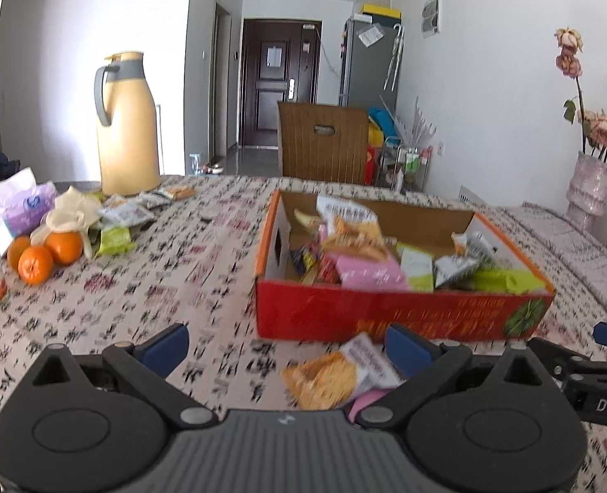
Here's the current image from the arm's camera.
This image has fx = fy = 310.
Question: How far apart, point to point, are the point at (347, 114) and the point at (356, 75), in meters?
Answer: Approx. 1.89 meters

Question: What's the distance from my viewpoint to the point at (351, 73), in meters?
Answer: Approx. 2.67 meters

Question: Tell me if the point at (227, 29) is farther away than the point at (377, 78).
Answer: Yes

Question: What depth would a depth sensor at the camera report for the point at (347, 114), in meters?
Answer: Approx. 1.20 meters

Question: camera to the point at (356, 75) distance pls
Use meters.
Answer: Approx. 2.68 meters

Question: depth of the point at (514, 247)
Use meters.
Answer: Approx. 0.34 meters

Question: Has the point at (283, 194) got more than 0.9 meters of space between it and the camera?
Answer: No

Question: How far is the point at (283, 194) away from the point at (377, 78), in meters?
Answer: Approx. 2.86 meters

